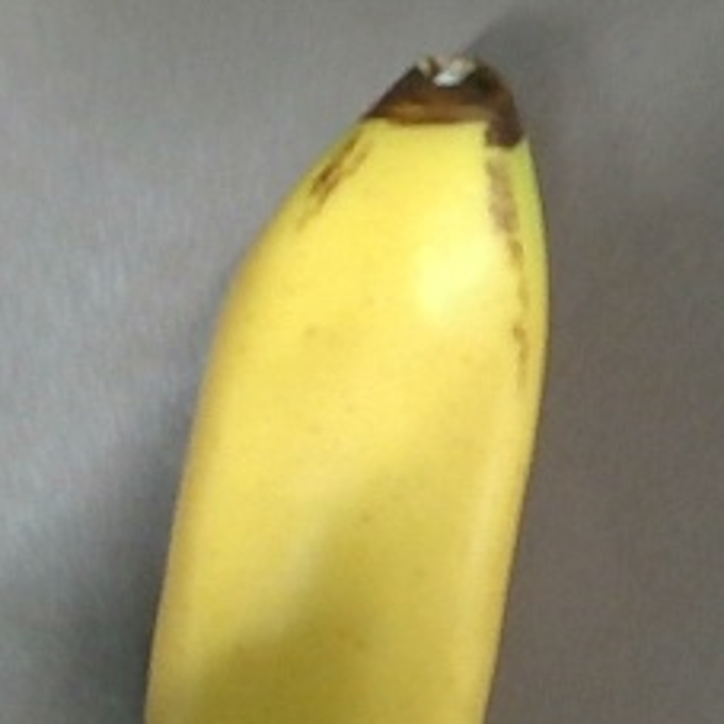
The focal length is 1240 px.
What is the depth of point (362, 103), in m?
0.15
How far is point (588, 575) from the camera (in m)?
0.16
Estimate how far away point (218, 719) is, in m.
0.13
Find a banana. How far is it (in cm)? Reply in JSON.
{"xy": [349, 511], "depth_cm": 12.1}
